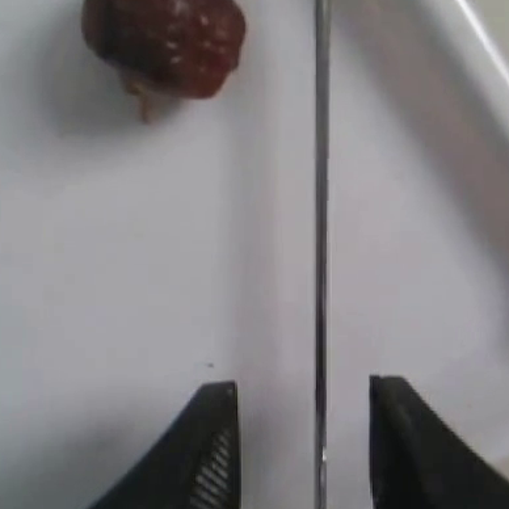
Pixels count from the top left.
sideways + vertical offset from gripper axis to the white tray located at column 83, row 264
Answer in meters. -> Shift 0.044 metres left and 0.024 metres up.
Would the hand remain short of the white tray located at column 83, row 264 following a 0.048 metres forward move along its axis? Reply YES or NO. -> NO
